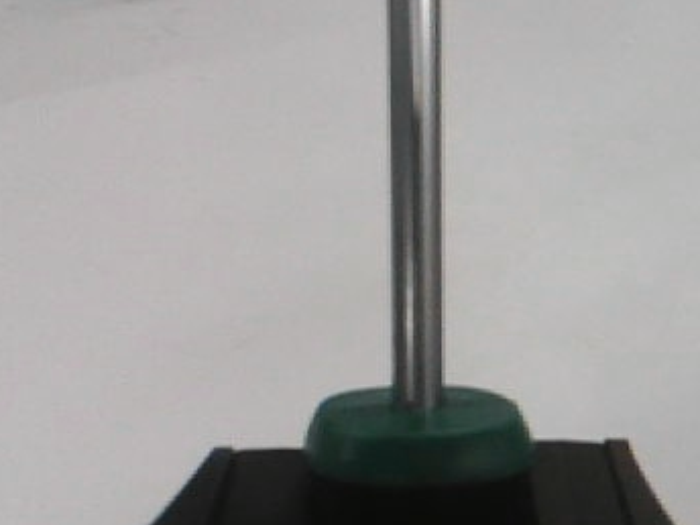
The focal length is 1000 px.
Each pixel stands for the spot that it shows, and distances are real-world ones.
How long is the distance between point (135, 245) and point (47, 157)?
10.3 cm

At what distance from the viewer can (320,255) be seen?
1.937 feet

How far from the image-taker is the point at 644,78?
0.708 metres

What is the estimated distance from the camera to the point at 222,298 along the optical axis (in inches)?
22.36

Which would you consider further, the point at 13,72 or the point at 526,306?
the point at 13,72

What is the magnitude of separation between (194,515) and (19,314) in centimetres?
49.4

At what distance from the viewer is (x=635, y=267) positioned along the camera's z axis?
0.580 meters

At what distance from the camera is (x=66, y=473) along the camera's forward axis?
49.0cm

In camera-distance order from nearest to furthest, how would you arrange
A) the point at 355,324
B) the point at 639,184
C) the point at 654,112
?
the point at 355,324 < the point at 639,184 < the point at 654,112

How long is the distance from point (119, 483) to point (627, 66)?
0.460m

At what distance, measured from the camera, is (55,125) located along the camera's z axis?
67.4 centimetres

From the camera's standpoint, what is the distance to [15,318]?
0.559 metres

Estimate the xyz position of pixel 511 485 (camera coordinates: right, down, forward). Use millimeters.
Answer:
(16, 22, 97)

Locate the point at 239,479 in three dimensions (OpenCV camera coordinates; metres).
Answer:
(-0.011, 0.022, 0.102)

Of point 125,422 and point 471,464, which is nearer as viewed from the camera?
point 471,464

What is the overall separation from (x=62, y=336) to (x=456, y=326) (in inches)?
8.31

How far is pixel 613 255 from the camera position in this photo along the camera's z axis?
58.7cm

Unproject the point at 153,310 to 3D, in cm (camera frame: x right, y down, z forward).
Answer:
(-10.7, 2.6, 56.2)

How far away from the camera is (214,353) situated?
1.774 feet

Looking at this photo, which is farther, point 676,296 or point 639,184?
point 639,184

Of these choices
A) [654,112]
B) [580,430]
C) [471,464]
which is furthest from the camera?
[654,112]

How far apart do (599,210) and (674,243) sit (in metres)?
0.050
